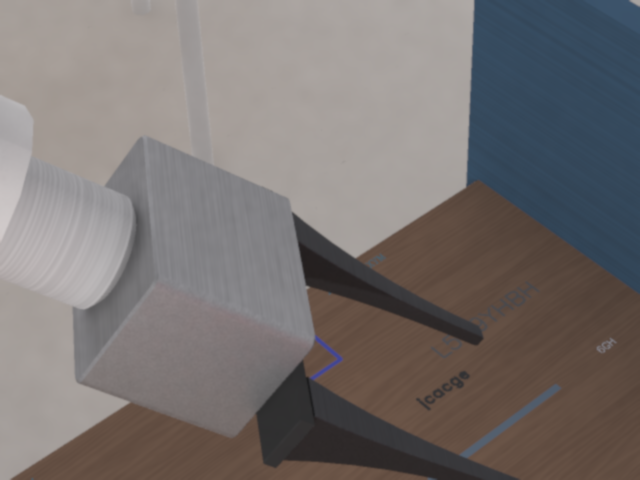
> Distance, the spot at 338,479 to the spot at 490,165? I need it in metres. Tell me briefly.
Somewhere around 0.27 meters.
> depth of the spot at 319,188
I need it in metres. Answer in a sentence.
It's 2.25 meters away.
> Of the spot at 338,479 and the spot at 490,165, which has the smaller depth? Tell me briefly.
Looks like the spot at 338,479.
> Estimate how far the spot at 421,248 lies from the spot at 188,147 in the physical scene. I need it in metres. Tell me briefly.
Around 1.21 meters, point to point.
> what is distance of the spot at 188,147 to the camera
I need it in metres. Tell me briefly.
Roughly 2.32 meters.
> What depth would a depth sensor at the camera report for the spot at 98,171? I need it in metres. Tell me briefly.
Close to 2.29 meters.
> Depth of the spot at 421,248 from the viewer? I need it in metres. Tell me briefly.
Looks like 1.14 meters.
